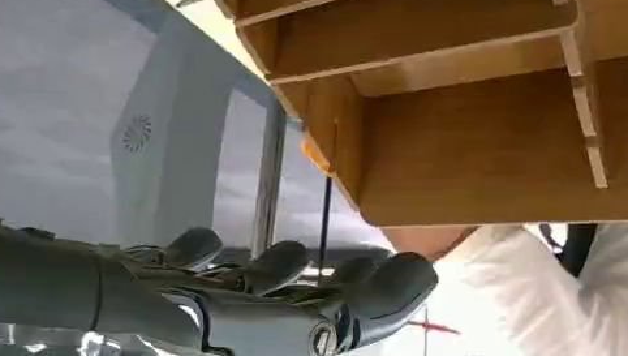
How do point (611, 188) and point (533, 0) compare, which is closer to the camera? point (533, 0)
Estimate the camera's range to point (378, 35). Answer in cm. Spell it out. nineteen centimetres
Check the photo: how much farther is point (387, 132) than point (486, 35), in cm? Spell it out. ten centimetres
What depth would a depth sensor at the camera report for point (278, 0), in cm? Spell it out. nineteen centimetres
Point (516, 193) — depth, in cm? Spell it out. twenty-three centimetres
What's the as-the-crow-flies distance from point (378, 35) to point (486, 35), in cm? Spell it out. four centimetres
